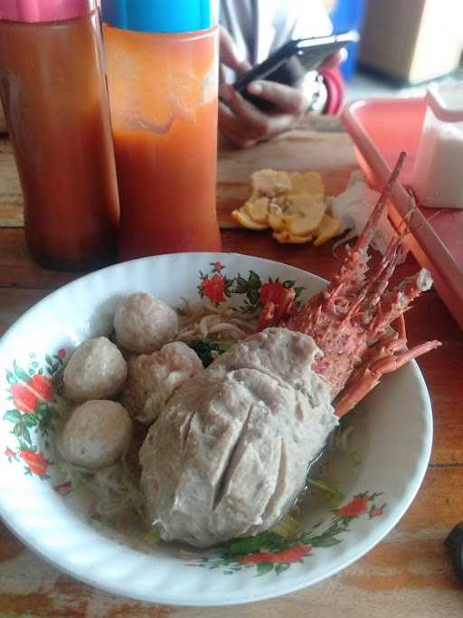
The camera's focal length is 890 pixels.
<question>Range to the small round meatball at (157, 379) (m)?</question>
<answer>0.455 meters</answer>
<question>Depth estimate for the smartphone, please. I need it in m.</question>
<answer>0.676 meters</answer>
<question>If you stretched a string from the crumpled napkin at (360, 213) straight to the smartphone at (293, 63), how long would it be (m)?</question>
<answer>0.149 meters</answer>
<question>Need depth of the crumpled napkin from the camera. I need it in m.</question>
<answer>0.601 meters</answer>
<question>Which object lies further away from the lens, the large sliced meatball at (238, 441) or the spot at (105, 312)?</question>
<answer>the spot at (105, 312)</answer>
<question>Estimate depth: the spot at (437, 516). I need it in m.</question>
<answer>0.446 meters</answer>
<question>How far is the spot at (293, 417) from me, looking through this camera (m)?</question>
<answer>0.419 meters</answer>
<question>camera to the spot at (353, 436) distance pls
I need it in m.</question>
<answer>0.463 meters</answer>
